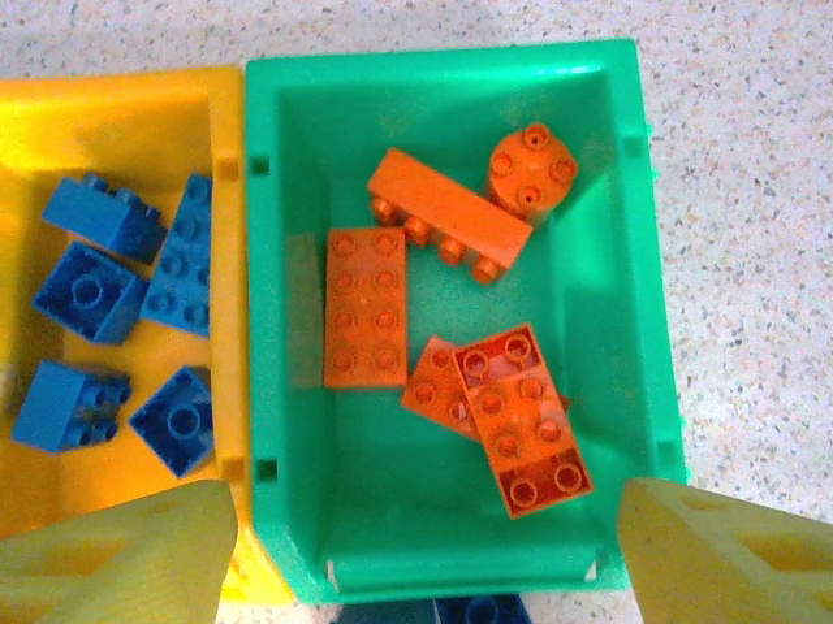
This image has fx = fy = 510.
Query: Suppose a sheet of paper hides the photo's right half. Would most of the yellow container located at (x=143, y=130) be hidden?
Result: No.
Query: Is the right half of the image free of the part of the yellow container located at (x=143, y=130)?
Result: Yes.
